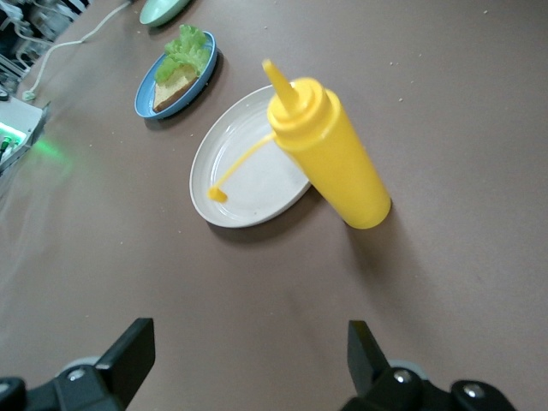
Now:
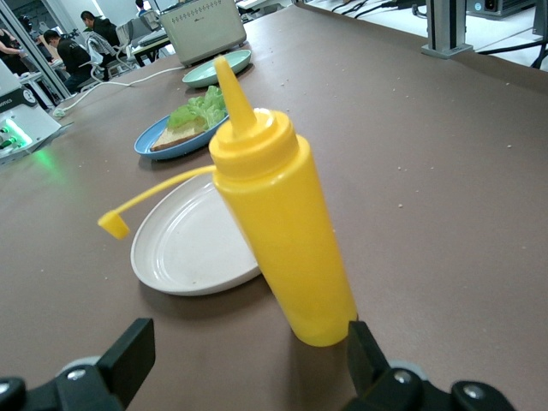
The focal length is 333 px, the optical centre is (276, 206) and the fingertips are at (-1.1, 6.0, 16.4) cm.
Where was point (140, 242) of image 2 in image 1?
[196, 195]
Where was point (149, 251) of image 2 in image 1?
[206, 199]
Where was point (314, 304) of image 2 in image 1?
[361, 202]
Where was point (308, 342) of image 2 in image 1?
[361, 227]
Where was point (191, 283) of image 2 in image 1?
[253, 214]
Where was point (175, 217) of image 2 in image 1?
[212, 165]
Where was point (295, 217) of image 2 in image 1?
[341, 152]
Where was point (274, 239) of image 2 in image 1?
[330, 170]
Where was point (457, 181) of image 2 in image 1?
[444, 63]
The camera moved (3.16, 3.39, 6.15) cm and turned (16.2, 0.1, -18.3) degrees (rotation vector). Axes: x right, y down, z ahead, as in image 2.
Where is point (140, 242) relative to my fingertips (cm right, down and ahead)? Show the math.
Match in image 1: (196, 195)
Lens distortion: small
Corrected for the turn = (196, 195) rotated by (-16.2, -0.1, 18.3) degrees = (186, 264)
Shift in x = 186 - 140 = 46 px
Pixels from centre = 186 - 276 = -90 px
Depth = (focal length * move right - pixels from centre * move ahead) / shift = (333 * 3.16 - (-90) * 6.15) / 46 = (1052.28 - (-553.5)) / 46 = 1605.78 / 46 = 34.9 cm
Right of the camera = (x - centre x) * depth / focal length = (140 - 276) * 34.9 / 333 = -14.3 cm
Down from the camera = (y - centre y) * depth / focal length = (242 - 206) * 34.9 / 333 = 3.8 cm
From the fingertips = (right, down, depth) - fingertips = (-14.3, 3.8, 34.9) - (-1.1, 6.0, 16.4) = (-13.2, -2.2, 18.5) cm
Between the fingers? no
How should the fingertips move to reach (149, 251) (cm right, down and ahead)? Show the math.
Match in image 1: (206, 199)
Lens distortion: small
Corrected for the turn = (206, 199) rotated by (-16.2, -0.1, 18.3) degrees = (194, 271)
Shift in x = 194 - 149 = 45 px
Pixels from centre = 194 - 276 = -82 px
Depth = (focal length * move right - pixels from centre * move ahead) / shift = (333 * 3.16 - (-82) * 6.15) / 45 = (1052.28 - (-504.3)) / 45 = 1556.58 / 45 = 34.6 cm
Right of the camera = (x - centre x) * depth / focal length = (149 - 276) * 34.6 / 333 = -13.2 cm
Down from the camera = (y - centre y) * depth / focal length = (251 - 206) * 34.6 / 333 = 4.7 cm
From the fingertips = (right, down, depth) - fingertips = (-13.2, 4.7, 34.6) - (-1.1, 6.0, 16.4) = (-12.1, -1.3, 18.2) cm
Between the fingers? no
